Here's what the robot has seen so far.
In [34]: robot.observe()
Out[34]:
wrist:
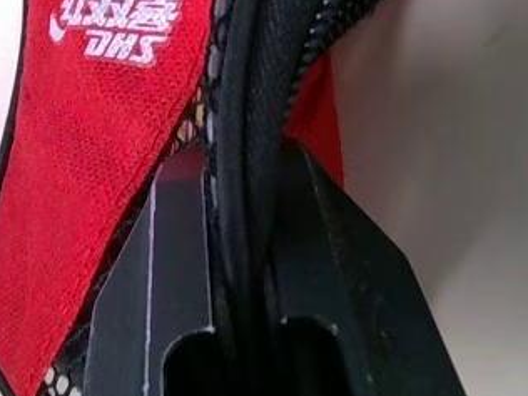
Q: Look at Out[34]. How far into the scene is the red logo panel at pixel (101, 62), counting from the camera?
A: 12.5 cm
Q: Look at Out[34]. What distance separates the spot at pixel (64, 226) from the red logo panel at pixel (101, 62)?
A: 3.4 cm
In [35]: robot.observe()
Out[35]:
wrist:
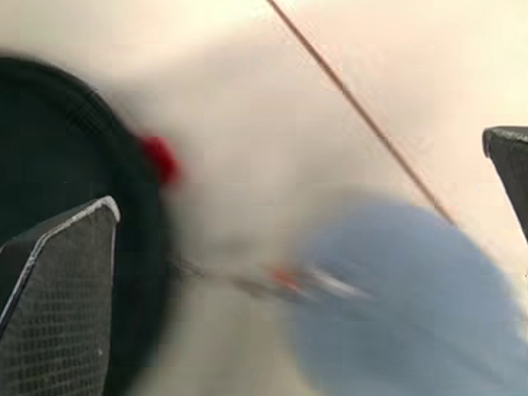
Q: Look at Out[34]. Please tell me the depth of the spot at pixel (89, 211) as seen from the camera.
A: 12.4 cm
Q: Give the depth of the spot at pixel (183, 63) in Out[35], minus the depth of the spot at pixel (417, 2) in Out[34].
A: 13.5 cm
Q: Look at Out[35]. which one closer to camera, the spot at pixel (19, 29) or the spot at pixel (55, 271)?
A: the spot at pixel (55, 271)
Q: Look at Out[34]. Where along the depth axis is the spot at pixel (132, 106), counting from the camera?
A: 11.9 cm
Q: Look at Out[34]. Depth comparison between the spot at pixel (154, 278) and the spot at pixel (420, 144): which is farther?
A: the spot at pixel (420, 144)
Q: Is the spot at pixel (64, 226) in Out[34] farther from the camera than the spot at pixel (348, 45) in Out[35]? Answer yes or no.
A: no
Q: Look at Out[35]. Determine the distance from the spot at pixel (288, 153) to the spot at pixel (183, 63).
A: 6.0 cm
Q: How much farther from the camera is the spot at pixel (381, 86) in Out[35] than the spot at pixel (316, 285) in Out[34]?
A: 21.3 cm
